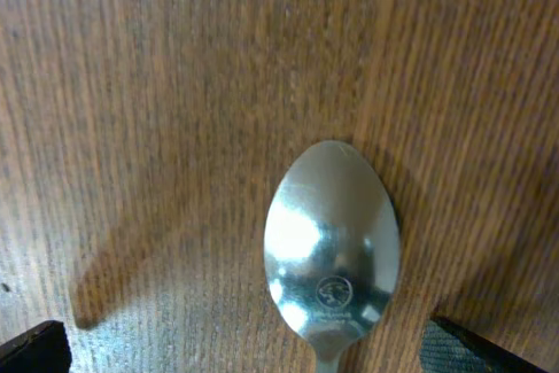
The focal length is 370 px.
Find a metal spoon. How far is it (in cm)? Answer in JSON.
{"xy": [332, 234], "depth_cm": 7.6}
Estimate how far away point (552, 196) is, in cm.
8.2
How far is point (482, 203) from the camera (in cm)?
8.3
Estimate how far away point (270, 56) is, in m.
0.074
